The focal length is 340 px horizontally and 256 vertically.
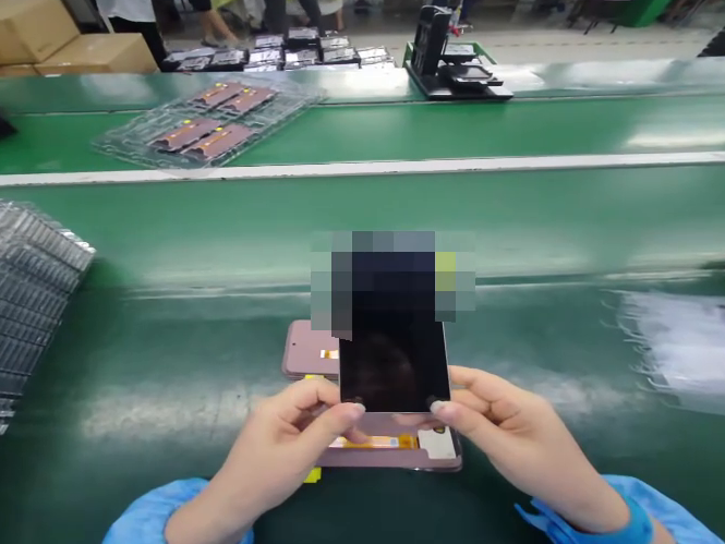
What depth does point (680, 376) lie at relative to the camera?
0.399 m

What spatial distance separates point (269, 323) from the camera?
0.390 m

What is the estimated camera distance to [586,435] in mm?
358

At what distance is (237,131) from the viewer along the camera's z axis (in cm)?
65.5

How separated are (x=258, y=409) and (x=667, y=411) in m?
0.391

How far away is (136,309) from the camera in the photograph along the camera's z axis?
389 millimetres

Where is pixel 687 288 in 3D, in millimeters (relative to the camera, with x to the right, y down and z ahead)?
(402, 24, 471)

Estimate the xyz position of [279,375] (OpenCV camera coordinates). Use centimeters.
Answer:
(-8.8, 14.2, 36.2)

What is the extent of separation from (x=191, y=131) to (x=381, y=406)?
0.736 meters

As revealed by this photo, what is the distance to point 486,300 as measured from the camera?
0.442m

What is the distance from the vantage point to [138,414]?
32.9 cm

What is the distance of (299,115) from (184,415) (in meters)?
0.761

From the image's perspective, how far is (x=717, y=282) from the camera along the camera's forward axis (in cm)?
48.3

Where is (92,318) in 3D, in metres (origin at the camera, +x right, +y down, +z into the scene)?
(-0.317, 0.072, 0.379)

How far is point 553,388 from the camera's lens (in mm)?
380
